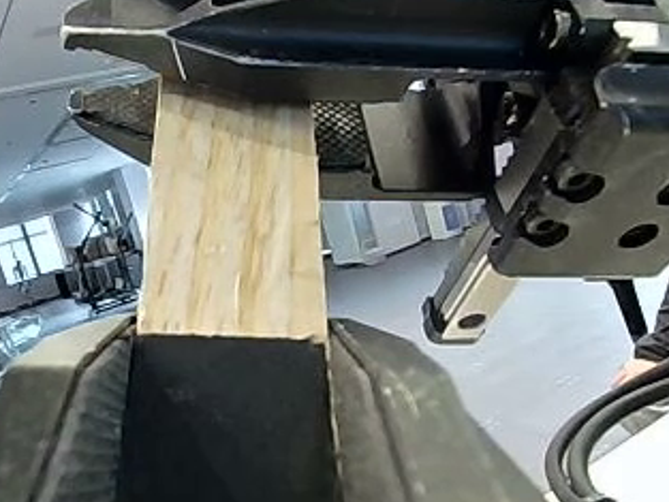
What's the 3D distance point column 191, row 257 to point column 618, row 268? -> about 10 centimeters
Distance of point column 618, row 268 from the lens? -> about 15 centimeters
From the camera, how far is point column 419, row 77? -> about 11 centimeters
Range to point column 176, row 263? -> about 10 centimeters
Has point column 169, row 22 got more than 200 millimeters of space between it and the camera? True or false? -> false
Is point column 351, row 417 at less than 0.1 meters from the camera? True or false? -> true
